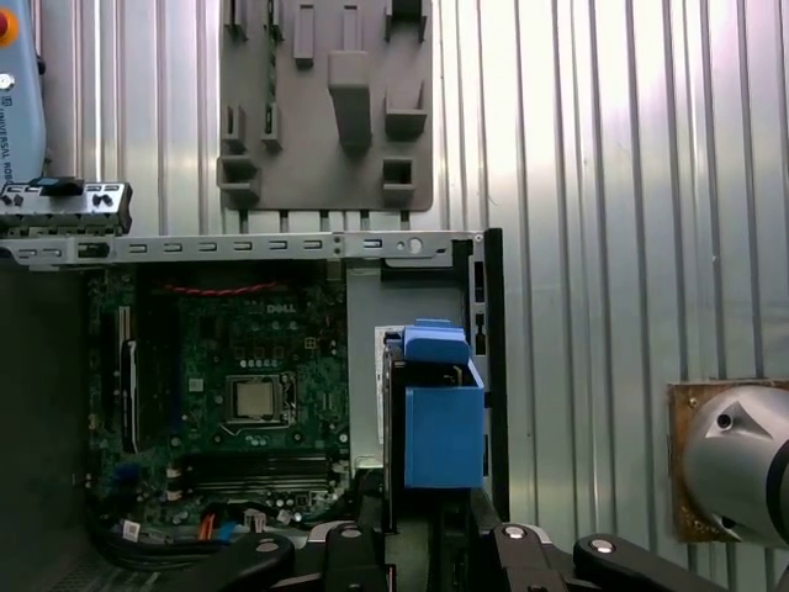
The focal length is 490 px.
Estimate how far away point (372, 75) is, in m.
0.479
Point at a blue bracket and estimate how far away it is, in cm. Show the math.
Location: (445, 416)
Edge pixels: (406, 404), (484, 403)
Span in pixels = √((484 − 406)² + (404 − 403)²) = 78 px
True span ≈ 1.9 cm
Depth = focal length × true span ÷ span in pixels = 490 × 1.9 ÷ 78 = 11.9 cm
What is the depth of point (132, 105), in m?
0.477
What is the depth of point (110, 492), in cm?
44.4
